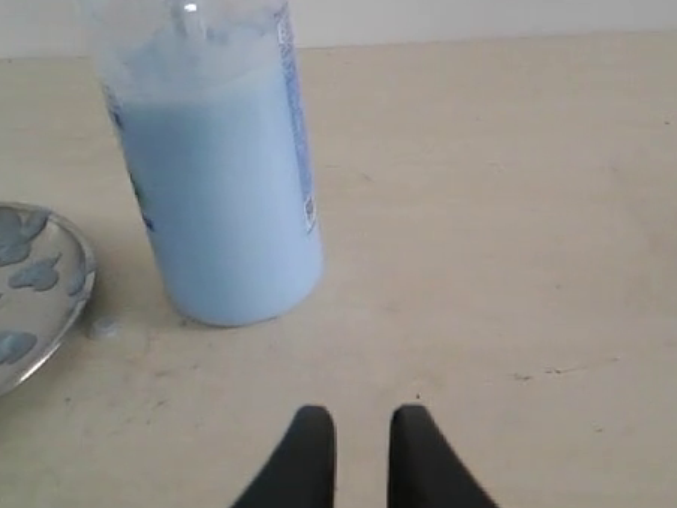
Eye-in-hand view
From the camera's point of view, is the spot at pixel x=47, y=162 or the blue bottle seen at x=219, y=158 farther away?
The spot at pixel x=47, y=162

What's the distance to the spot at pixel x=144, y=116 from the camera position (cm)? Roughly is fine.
31 cm

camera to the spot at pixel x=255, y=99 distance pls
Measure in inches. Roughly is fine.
12 in

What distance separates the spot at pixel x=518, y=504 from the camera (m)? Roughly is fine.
0.29 m

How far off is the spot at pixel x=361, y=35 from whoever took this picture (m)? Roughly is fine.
0.67 m

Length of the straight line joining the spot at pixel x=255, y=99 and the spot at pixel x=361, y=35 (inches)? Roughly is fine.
15 in

